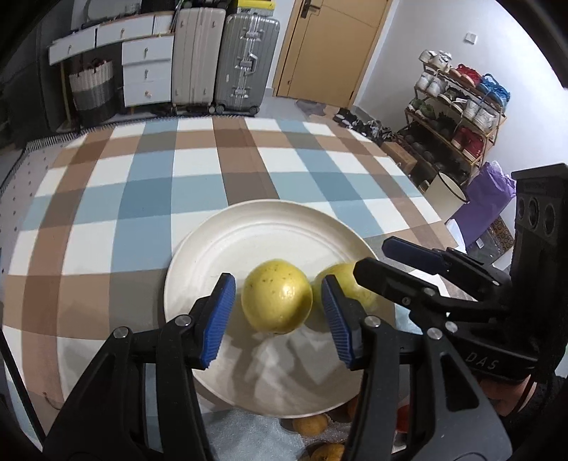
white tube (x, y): No white tube in this image
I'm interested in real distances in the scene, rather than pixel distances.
range the spot at (443,224) to the spot at (378,87): 99.2 in
the white plate located at (198,248) depth value: 7.0 in
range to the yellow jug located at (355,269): Can't see any yellow jug
